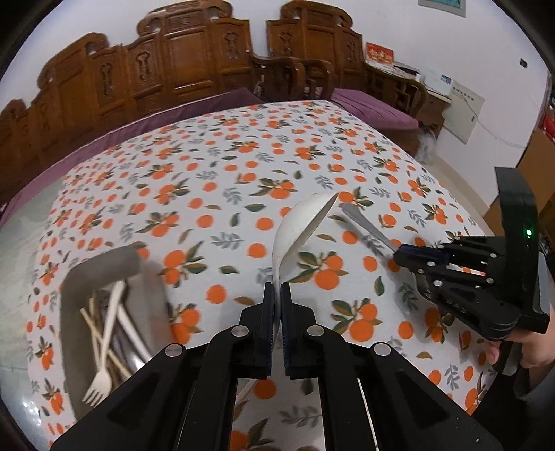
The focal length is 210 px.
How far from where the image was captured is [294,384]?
15.7 centimetres

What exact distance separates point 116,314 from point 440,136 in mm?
2008

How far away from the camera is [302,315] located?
0.089 meters

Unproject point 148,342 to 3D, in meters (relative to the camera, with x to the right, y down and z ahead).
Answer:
(-0.130, 0.108, 0.167)

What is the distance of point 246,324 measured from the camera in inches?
3.33

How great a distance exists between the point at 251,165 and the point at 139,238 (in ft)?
0.687

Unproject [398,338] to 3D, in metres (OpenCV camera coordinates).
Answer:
(0.128, 0.107, 0.180)

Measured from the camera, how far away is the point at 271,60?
0.656 m

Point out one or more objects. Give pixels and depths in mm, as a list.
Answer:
- white plastic spoon (298, 232): 159 mm
- grey tray (104, 267): 179 mm

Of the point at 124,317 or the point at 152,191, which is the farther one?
the point at 152,191

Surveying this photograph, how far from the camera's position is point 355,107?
0.799m

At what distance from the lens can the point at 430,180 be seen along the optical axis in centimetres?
35.3

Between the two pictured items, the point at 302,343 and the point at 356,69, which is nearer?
the point at 302,343

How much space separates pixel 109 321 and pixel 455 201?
59.1 centimetres

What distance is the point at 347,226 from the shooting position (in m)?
0.268

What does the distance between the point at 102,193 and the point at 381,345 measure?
462 mm

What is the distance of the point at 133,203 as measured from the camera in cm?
28.5

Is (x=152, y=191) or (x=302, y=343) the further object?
(x=152, y=191)
